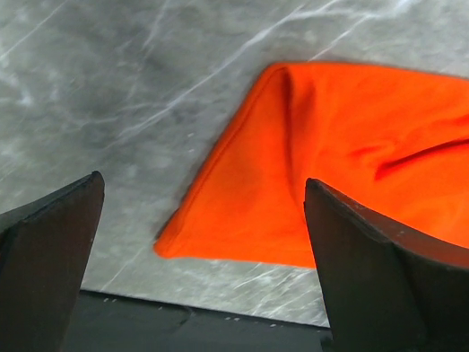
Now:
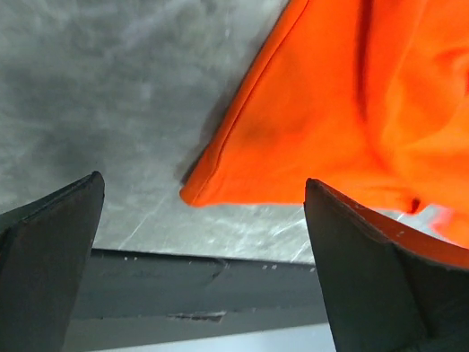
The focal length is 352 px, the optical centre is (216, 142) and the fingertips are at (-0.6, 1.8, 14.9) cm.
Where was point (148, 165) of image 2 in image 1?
[130, 223]
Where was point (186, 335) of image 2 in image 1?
out of view
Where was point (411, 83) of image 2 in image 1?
[329, 172]
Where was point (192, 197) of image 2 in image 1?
[163, 249]
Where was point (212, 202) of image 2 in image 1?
[180, 255]
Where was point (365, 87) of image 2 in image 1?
[293, 173]
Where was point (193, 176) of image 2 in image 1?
[165, 232]
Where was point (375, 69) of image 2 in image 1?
[297, 162]
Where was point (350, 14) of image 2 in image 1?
[277, 125]
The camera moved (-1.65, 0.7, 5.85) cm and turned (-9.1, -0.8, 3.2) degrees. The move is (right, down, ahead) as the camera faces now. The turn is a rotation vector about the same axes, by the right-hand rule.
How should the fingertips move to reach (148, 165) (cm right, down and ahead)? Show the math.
Same point in image 1: (130, 223)
Lens distortion: small
Without the rotation = (130, 223) rotated by (9.1, 0.8, -3.2) degrees = (140, 170)
Disparity in x = 140 - 148 = -8 px, too small to triangulate
Depth by eye: about 16.5 cm
Right of the camera = (x - centre x) * depth / focal length = (148 - 216) * 16.5 / 352 = -3.2 cm
Down from the camera = (y - centre y) * depth / focal length = (165 - 142) * 16.5 / 352 = 1.1 cm
Offset = (right, down, depth) - fingertips = (-3.2, 1.1, 16.5) - (-0.6, 1.8, 14.9) = (-2.6, -0.7, 1.6) cm
Would the fingertips close on that exact spot? maybe
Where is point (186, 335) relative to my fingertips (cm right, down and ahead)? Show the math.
Same point in image 1: out of view, so can't triangulate
Depth by eye: about 31.6 cm
Right of the camera: about -2.8 cm
Down from the camera: about 17.5 cm
Offset = (right, down, depth) - fingertips = (-2.8, 17.5, 31.6) - (-0.6, 1.8, 14.9) = (-2.2, 15.7, 16.7) cm
Would the fingertips close on that exact spot? no
